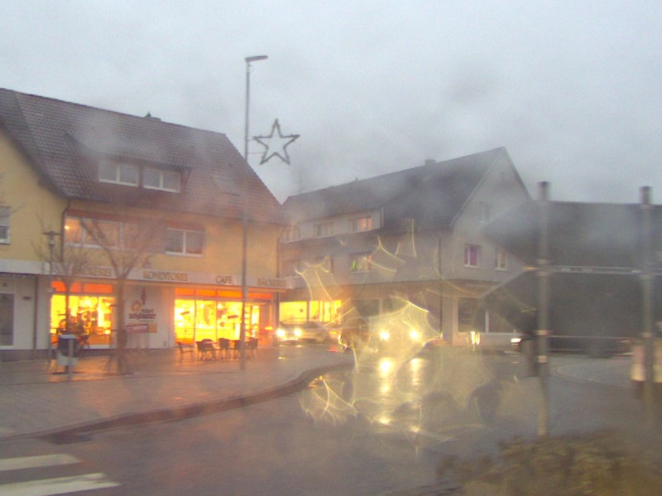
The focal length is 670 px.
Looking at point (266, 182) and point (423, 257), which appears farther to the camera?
point (423, 257)

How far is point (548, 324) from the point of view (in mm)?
4956

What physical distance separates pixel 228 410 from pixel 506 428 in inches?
150

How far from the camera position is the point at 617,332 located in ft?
16.7

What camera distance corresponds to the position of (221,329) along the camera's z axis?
31959mm

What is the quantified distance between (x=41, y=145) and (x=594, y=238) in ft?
90.5

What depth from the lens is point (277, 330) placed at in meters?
39.6

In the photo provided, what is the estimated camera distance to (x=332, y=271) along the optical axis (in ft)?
164

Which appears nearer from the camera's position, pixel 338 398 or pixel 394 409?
pixel 394 409

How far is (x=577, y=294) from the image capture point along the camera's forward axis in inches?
200

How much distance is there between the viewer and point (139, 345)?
28760 mm

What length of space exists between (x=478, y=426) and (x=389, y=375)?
21.7 ft

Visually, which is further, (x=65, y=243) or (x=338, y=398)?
(x=65, y=243)

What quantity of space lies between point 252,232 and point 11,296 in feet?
41.0

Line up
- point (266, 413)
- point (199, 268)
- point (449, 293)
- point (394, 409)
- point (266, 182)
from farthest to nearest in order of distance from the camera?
point (449, 293) → point (266, 182) → point (199, 268) → point (394, 409) → point (266, 413)

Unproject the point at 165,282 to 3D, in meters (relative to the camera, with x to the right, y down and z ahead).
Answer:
(-7.63, 1.51, 29.96)

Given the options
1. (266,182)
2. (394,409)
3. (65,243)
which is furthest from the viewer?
(266,182)

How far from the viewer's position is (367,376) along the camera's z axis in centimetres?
1543

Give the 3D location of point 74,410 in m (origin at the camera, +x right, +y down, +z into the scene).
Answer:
(-3.48, 2.12, 8.56)

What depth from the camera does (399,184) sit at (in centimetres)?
4918

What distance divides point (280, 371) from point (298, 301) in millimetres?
37820

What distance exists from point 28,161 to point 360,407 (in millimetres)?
20944

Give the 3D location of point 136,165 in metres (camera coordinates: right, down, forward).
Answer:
(-8.95, -3.64, 29.96)
